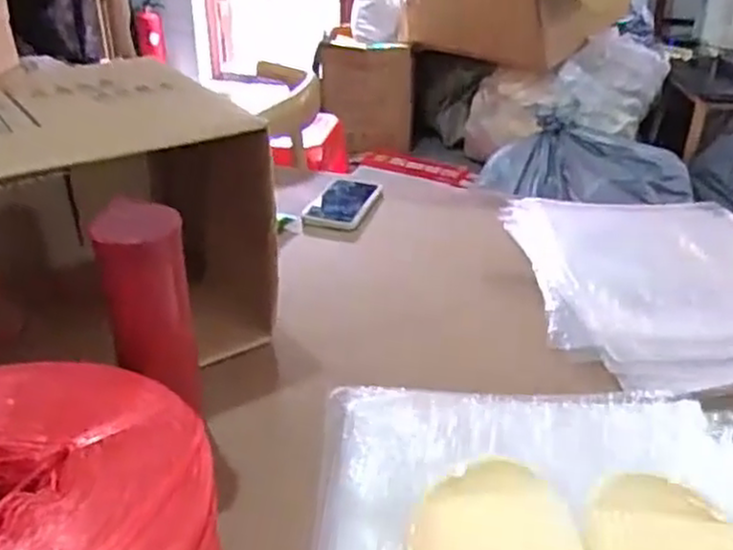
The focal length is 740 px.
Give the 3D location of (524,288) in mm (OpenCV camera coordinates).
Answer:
(203, 18, 943)

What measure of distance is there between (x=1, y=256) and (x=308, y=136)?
1.312 meters

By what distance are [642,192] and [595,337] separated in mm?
1840

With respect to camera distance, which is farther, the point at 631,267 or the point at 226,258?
the point at 631,267

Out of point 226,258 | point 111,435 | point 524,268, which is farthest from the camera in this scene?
point 524,268

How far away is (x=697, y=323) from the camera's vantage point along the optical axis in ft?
2.870

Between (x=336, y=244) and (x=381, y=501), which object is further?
(x=336, y=244)

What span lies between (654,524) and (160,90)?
623 mm

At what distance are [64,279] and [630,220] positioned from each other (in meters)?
0.818

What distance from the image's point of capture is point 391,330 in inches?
33.98

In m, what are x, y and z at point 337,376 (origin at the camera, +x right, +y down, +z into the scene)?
(-0.031, 0.108, 0.788)

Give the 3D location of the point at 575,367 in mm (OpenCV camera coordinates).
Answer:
(226, 100, 794)

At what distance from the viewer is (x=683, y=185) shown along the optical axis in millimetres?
2511

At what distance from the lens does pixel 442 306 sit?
911mm

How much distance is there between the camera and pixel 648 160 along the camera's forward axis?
2.572 metres

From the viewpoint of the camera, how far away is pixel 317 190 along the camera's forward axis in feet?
3.901

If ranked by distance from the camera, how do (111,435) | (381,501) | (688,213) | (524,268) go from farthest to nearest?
1. (688,213)
2. (524,268)
3. (381,501)
4. (111,435)

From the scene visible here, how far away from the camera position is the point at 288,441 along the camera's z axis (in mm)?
745

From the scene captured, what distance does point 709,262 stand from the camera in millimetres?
1006

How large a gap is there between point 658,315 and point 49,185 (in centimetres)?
75.1

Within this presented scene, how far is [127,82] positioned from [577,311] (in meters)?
0.567

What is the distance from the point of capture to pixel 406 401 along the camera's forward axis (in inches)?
24.89

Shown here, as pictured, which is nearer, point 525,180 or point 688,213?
point 688,213
